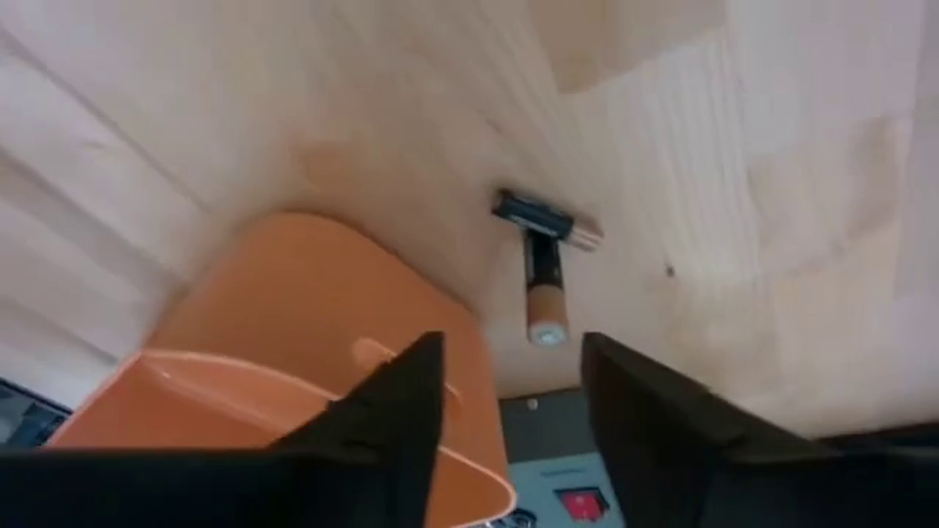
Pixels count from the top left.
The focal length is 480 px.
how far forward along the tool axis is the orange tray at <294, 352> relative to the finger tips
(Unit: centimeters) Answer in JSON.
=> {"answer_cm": 3.0}
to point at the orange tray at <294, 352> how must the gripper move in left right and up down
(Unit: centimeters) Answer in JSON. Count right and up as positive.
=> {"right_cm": -6.5, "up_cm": -2.0}
